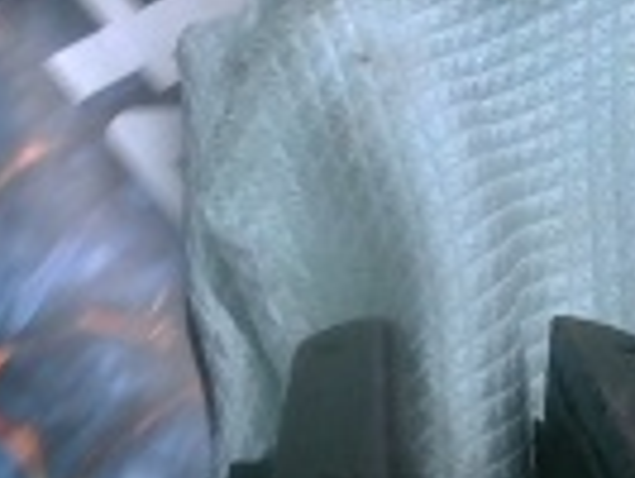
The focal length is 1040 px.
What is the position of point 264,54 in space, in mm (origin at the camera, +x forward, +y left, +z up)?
(109, 5, 19)

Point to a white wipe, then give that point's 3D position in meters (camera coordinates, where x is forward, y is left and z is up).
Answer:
(484, 126), at (0.102, -0.016, 0.011)

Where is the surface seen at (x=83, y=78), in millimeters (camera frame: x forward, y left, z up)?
(132, 29, 19)

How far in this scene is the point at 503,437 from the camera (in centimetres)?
8.9

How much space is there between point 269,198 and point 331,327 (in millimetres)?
14

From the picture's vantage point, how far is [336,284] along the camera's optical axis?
3.87 inches

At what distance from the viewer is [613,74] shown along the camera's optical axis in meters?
0.111

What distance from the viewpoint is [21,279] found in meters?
0.118

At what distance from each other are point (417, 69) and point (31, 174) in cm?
5.0

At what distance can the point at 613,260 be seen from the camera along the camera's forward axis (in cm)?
10.1

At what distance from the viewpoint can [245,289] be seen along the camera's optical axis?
0.328 ft

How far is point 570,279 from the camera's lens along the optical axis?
0.325 ft

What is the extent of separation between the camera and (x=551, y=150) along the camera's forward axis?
0.342 feet

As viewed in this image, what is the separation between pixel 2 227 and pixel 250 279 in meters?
0.036
